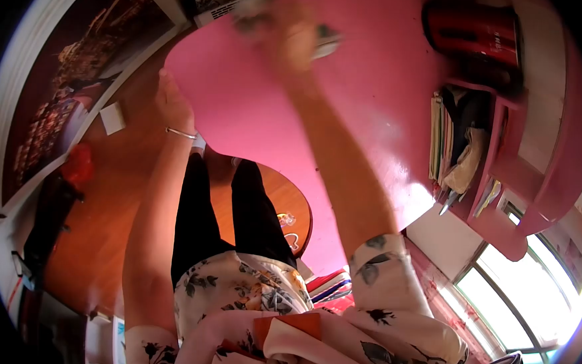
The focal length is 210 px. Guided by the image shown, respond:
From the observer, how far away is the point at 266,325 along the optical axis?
190 millimetres

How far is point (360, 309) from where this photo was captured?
7.35 inches

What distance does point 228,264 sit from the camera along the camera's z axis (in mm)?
394

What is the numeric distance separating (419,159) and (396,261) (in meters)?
0.429

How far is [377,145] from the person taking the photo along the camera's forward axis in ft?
1.417

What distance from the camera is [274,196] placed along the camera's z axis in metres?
1.345

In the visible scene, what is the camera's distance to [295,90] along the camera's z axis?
0.259 m

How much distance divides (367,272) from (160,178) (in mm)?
292

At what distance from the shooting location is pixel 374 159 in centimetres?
45.0

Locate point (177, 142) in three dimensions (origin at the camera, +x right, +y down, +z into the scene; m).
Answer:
(-0.163, -0.056, 0.259)

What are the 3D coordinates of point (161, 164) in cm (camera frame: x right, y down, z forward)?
(-18.4, -2.5, 25.0)

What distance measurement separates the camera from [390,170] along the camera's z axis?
1.608ft

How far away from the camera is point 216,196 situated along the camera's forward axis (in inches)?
43.12

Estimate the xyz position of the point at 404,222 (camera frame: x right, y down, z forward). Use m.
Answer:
(0.405, 0.144, 0.645)

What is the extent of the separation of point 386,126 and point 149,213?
47.5 cm
